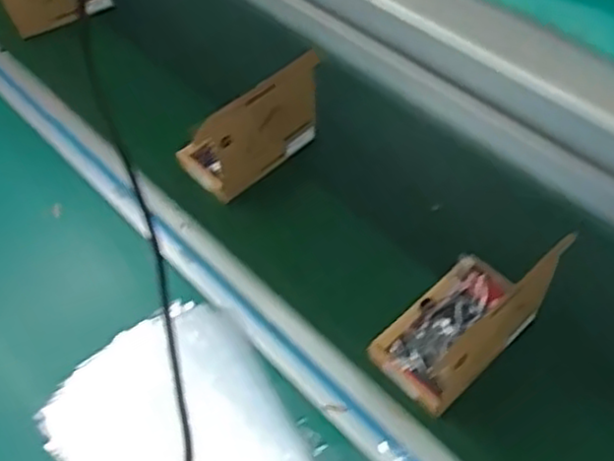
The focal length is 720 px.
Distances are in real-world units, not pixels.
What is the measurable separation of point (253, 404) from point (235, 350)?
0.173 feet

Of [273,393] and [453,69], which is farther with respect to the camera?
[273,393]

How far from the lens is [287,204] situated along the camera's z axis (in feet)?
2.596

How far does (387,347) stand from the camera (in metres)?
0.602

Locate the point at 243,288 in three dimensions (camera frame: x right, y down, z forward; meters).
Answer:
(-0.064, 0.058, 0.733)

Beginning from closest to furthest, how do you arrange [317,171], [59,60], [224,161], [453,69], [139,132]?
[453,69] → [224,161] → [317,171] → [59,60] → [139,132]

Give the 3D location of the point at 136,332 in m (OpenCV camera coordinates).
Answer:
(-0.155, 0.092, 0.660)

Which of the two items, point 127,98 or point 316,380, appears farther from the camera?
point 127,98

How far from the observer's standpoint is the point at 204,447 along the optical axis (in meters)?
0.583

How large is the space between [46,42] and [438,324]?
0.680 metres

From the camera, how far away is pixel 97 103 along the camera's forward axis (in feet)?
3.564

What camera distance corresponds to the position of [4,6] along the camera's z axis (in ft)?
3.057

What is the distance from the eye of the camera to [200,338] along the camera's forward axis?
2.102 feet

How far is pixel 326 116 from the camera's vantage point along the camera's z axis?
768mm

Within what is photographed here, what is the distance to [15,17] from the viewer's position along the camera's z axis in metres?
0.945

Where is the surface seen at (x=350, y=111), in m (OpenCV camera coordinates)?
(0.046, -0.124, 0.750)

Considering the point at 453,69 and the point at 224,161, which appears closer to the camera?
the point at 453,69

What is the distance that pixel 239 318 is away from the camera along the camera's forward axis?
66.0 centimetres

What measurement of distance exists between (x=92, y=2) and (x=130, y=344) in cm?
51.4

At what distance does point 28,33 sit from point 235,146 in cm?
44.3

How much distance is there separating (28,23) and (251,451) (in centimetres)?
66.6

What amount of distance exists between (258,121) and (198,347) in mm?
220

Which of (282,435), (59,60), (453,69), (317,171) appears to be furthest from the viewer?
(59,60)
